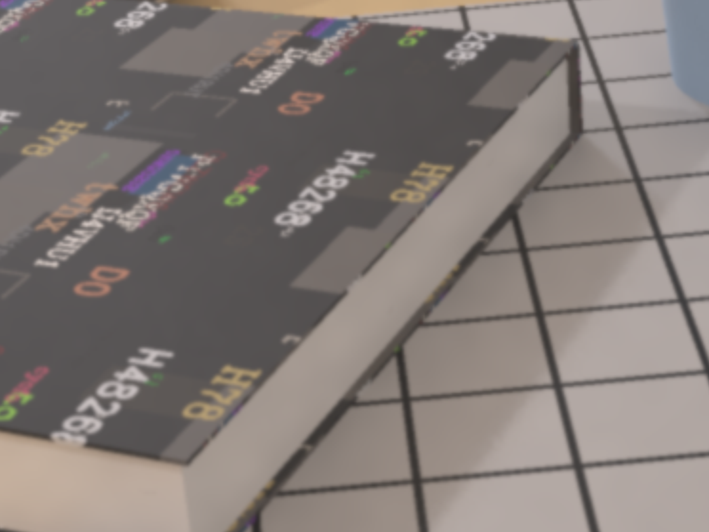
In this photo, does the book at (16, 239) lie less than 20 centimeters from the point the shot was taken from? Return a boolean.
False

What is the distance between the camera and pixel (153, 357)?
Pixel (153, 357) sits about 35.8 centimeters away.

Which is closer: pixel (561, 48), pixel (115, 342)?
The closer one is pixel (115, 342).

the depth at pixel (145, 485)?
I'd estimate 33.8 centimeters.

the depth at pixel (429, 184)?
It's roughly 40.6 centimeters from the lens.

